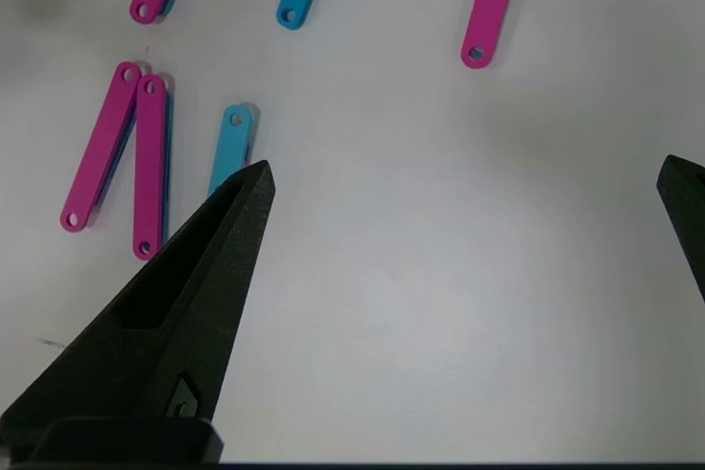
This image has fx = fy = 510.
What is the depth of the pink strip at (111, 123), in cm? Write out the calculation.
Real size ≈ 13.0 cm
Edges: (71, 231), (134, 64)
Size in pixels = √((134 - 71)² + (231 - 64)²) = 178 px
Depth = focal length × real size / size in pixels = 510 × 13.0 / 178 = 37.2 cm
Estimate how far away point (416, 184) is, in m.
0.328
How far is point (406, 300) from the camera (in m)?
0.328
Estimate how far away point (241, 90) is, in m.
0.348
